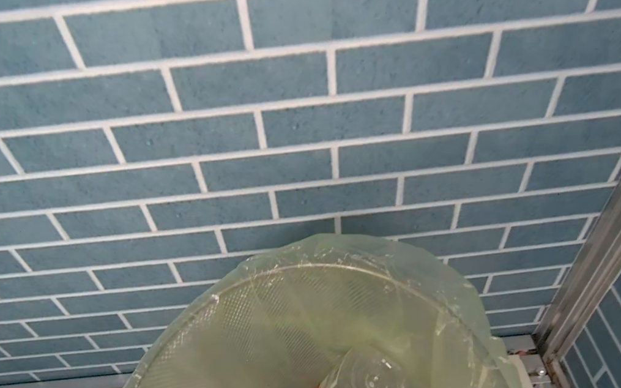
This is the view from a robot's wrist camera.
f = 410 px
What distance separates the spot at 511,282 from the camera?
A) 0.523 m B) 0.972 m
A

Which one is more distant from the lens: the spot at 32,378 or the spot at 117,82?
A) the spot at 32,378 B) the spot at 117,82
A

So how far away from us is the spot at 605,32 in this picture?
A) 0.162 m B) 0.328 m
B

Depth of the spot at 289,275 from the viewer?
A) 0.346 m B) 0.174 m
A

